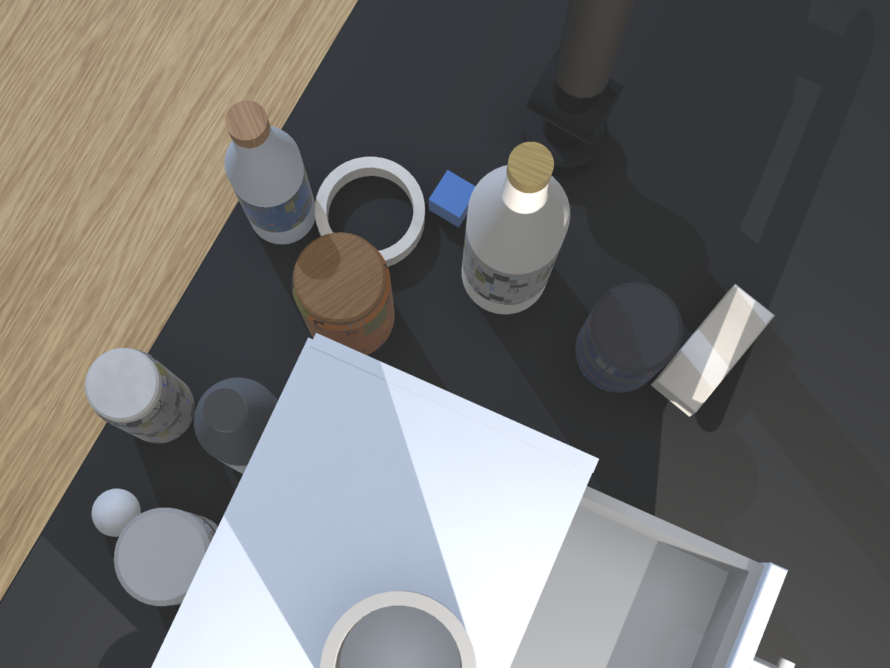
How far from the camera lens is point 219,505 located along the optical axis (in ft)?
3.594

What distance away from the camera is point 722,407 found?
1116mm

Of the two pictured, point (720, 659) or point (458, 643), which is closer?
point (458, 643)

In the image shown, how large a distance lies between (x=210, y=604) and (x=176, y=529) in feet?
0.579

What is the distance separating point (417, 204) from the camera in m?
1.123

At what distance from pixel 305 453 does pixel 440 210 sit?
355 mm

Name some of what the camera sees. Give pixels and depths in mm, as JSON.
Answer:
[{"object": "bottle", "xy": [233, 419], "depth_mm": 905}, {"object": "block", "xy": [451, 198], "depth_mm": 1116}]

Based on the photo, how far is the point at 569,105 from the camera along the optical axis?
1.020 m

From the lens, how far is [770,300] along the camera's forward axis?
3.723ft

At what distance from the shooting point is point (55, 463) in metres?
1.893

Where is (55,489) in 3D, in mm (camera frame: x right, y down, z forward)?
(-570, 227, 1885)

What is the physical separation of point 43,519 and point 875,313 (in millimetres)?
1250

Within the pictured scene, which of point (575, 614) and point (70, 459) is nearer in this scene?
point (575, 614)

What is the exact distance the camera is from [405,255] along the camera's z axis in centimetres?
113.3

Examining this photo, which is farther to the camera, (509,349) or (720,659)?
(509,349)

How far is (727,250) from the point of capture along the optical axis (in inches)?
45.00

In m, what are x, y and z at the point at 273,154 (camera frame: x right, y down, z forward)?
(-0.128, -0.135, 0.965)

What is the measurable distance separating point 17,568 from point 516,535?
124.8 centimetres
